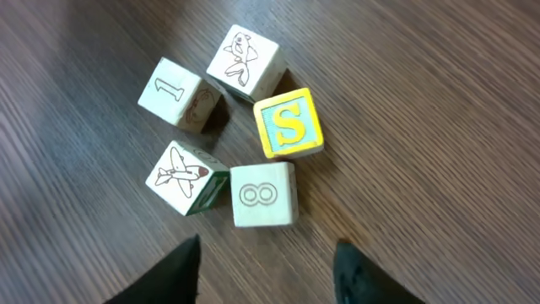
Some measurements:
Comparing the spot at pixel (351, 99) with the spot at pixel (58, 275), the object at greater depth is the spot at pixel (58, 275).
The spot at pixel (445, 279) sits 14 centimetres from the camera.
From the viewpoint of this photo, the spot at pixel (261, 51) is 14 centimetres away.
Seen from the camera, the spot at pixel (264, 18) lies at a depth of 18 centimetres.
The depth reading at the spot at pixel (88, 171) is 19 centimetres.
